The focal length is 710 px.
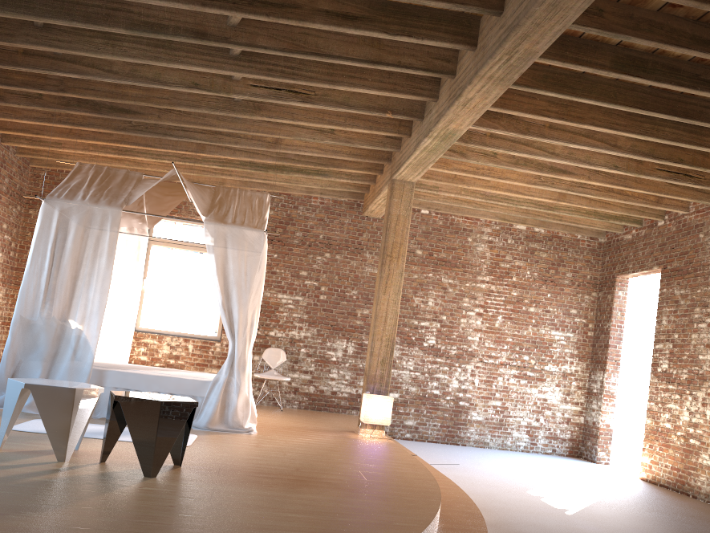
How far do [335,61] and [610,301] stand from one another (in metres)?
7.12

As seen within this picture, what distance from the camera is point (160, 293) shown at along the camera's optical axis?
1086cm

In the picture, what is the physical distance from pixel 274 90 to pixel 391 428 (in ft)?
19.6

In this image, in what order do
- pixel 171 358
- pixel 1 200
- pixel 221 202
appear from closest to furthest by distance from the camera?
pixel 221 202 → pixel 1 200 → pixel 171 358

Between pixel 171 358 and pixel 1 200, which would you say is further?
pixel 171 358

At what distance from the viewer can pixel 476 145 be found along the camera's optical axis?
312 inches

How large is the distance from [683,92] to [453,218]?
5.41 meters

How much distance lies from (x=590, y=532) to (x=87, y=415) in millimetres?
4072

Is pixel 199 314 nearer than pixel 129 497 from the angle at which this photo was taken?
No

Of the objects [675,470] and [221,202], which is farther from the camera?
[675,470]

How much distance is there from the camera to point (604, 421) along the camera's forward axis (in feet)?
35.8

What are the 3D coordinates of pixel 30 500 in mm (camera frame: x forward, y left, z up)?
(3573, 1633, -1180)

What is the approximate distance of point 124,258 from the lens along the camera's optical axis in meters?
9.06

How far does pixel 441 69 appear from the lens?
6.08 meters

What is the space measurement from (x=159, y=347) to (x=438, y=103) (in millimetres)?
6109

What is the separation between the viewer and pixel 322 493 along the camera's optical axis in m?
4.57

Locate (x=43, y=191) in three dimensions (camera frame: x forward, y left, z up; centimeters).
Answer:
(1071, 456, 108)

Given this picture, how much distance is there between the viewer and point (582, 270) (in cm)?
1174

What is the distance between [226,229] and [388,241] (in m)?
2.09

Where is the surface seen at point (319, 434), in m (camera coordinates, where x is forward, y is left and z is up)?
(7.84, 0.39, -1.88)

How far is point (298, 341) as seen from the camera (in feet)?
36.0

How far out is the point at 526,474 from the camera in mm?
8773

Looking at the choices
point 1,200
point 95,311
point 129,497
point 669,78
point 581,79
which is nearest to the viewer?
point 129,497
